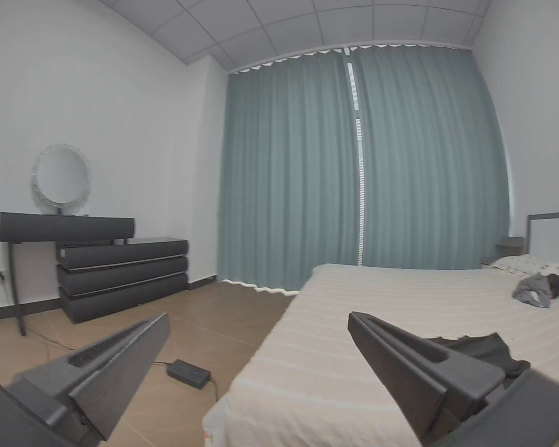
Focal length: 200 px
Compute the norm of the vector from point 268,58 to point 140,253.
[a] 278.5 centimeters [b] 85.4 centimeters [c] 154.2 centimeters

[a]

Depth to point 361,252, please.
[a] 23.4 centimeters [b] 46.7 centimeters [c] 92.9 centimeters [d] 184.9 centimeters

[d]

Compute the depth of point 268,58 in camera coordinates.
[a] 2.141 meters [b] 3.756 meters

[a]

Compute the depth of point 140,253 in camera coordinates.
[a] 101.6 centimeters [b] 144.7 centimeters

[b]

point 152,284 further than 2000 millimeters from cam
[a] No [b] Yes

[a]

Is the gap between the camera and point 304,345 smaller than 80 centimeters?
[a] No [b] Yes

[b]

